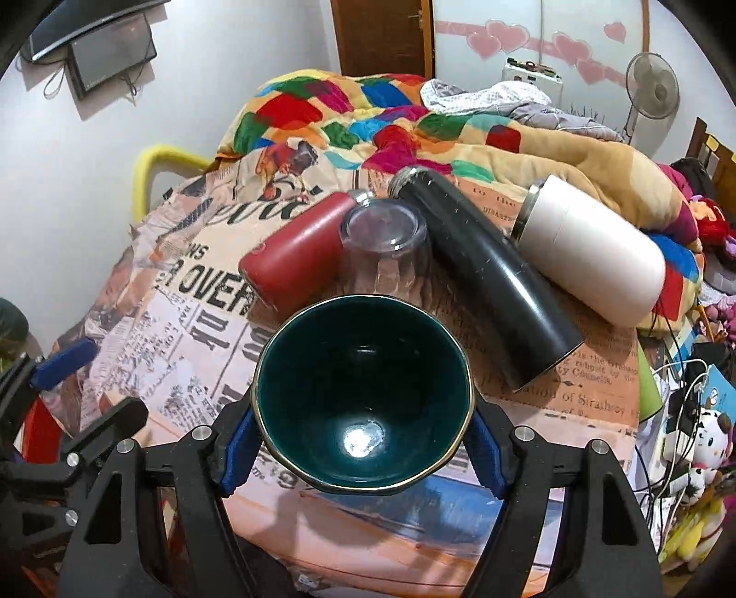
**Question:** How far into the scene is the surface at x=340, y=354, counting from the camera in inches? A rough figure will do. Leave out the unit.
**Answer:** 5

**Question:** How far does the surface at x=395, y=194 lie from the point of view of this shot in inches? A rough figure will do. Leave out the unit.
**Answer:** 9

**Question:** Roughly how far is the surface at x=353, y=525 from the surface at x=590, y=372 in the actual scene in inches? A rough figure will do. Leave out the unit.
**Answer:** 8

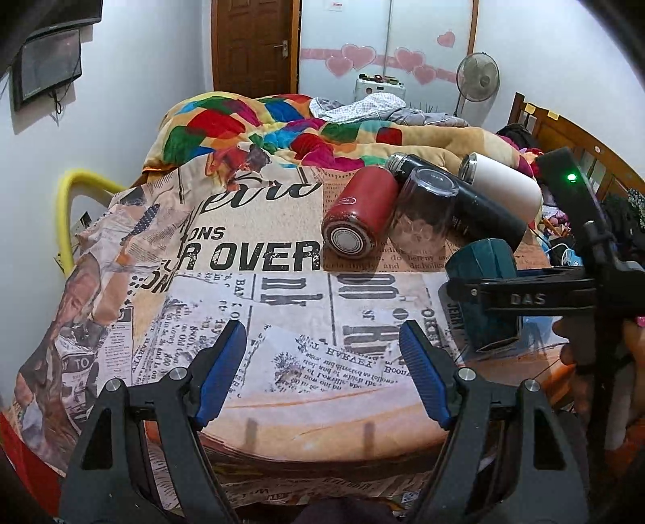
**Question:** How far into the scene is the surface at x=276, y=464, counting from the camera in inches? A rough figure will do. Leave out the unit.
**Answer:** 5

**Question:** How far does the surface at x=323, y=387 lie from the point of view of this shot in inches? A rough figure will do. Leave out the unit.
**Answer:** 7

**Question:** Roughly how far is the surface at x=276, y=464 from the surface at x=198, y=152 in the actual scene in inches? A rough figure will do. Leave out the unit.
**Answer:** 26

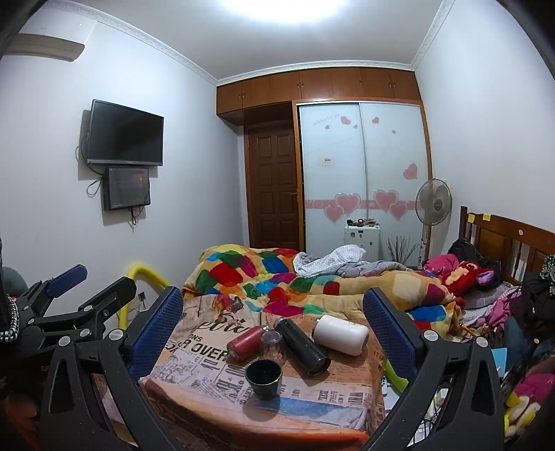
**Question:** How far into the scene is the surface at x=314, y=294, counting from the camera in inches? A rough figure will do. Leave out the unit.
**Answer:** 39

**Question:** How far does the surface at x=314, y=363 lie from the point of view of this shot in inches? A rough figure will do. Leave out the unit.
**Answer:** 16

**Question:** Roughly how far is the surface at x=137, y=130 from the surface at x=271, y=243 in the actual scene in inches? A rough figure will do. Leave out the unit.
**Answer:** 95

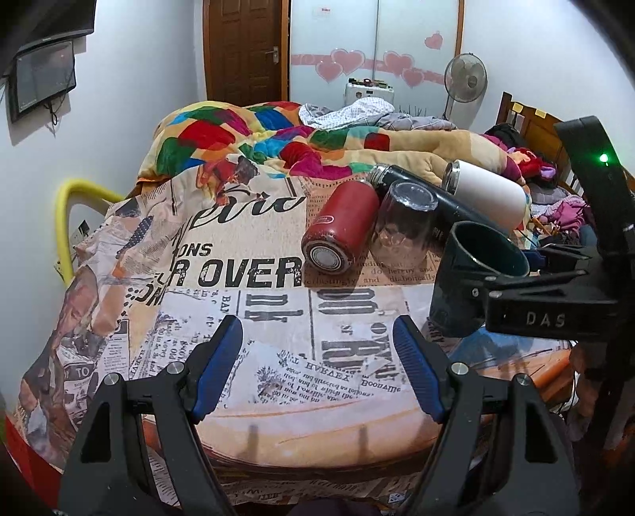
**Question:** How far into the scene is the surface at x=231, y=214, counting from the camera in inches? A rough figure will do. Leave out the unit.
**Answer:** 13

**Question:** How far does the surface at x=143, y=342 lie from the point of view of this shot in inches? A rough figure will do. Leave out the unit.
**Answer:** 9

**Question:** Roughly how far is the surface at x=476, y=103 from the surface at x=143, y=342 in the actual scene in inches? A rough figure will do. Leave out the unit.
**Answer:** 92

